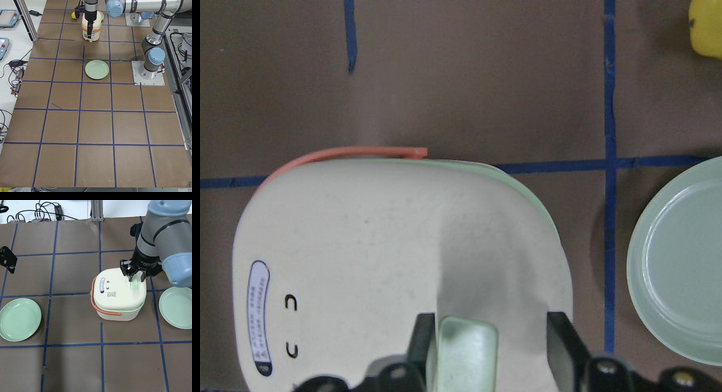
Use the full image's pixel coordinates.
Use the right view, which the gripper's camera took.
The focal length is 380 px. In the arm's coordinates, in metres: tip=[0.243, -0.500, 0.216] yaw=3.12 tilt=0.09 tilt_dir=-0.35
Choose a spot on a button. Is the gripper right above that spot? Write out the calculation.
Button: at (466, 355)
Spot straight below the gripper: (491, 328)
Error right in the picture ≈ -0.011 m
Error up in the picture ≈ -0.009 m
Picture right, in the arm's axes = (cos(yaw), sin(yaw)) = (cos(3.12), sin(3.12)) = (-1.000, 0.022)
Picture up, in the arm's axes = (-sin(yaw), cos(yaw)) = (-0.022, -1.000)
Move = error right · picture right + error up · picture up = -0.011 · (-1.000, 0.022) + (-0.009) · (-0.022, -1.000) = (0.011, 0.009) m
Goal = tip + move = (0.243, -0.500) + (0.011, 0.009) = (0.254, -0.491) m
Length of the move = √(0.011² + 0.009²) = 0.014 m
Lined up (within 0.02 m)? 0.014 < 0.02, so yes
